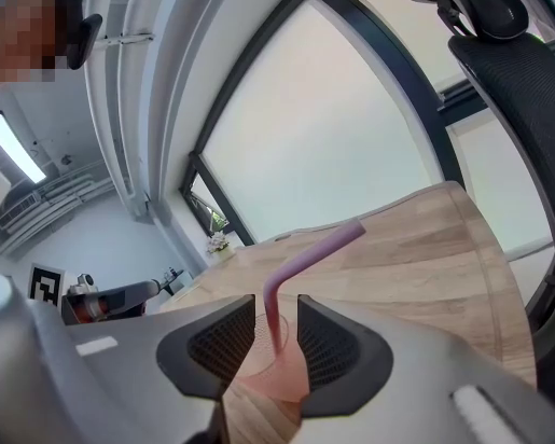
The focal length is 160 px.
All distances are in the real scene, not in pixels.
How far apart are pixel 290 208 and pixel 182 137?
1111 millimetres

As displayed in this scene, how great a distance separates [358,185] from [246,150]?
846mm

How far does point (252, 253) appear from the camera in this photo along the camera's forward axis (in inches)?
34.09

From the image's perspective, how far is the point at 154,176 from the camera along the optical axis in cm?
187.4

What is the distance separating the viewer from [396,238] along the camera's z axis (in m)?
0.293

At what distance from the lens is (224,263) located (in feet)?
3.348

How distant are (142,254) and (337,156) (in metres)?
3.370

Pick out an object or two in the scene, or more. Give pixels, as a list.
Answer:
- straw [307, 258]

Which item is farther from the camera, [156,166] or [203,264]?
[203,264]

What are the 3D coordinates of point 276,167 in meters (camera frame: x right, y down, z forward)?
(-0.008, -0.377, 1.087)

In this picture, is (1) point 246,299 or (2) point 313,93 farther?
(2) point 313,93

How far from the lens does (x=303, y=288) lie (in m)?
0.346

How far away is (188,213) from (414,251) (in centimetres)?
259.0

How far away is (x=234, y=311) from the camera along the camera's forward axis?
3.37 inches

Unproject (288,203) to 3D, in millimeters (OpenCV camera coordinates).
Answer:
(79, -139, 1189)

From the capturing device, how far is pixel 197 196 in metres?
2.242

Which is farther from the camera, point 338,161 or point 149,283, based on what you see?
point 338,161

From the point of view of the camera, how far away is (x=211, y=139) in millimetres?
1356
